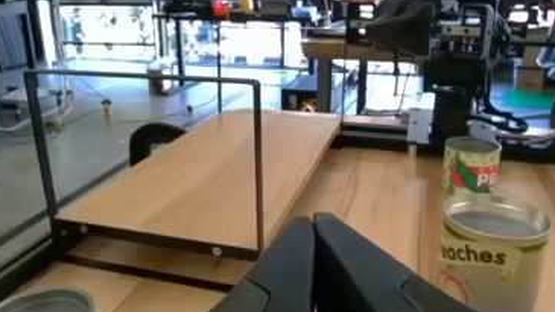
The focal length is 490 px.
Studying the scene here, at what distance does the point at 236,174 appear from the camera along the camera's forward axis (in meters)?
0.547

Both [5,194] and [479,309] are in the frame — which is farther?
[5,194]

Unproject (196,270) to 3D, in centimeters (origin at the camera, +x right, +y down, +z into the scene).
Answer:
(-7.3, 10.2, 44.2)

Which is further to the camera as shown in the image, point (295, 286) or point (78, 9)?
point (78, 9)

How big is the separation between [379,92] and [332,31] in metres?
1.095

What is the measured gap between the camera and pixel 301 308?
65mm

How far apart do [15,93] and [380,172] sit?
4.096m

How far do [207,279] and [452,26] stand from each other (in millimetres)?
385

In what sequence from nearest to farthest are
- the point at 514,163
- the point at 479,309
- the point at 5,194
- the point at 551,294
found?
the point at 479,309 < the point at 551,294 < the point at 514,163 < the point at 5,194

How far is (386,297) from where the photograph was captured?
68mm

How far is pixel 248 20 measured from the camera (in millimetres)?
4388

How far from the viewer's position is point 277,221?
0.445 metres

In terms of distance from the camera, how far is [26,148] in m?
3.400

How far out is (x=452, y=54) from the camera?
57.2cm

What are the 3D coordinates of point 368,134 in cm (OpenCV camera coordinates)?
(14.3, -3.4, 78.2)

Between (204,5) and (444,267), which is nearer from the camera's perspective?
(444,267)

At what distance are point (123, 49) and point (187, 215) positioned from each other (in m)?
4.353

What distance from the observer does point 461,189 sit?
1.965 feet

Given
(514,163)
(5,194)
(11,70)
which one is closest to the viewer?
(514,163)

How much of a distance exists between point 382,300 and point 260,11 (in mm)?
4494

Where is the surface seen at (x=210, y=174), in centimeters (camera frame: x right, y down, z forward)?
(-7.5, 2.0, 54.6)

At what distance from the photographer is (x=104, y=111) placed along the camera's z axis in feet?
13.892

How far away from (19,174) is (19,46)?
184.1 cm
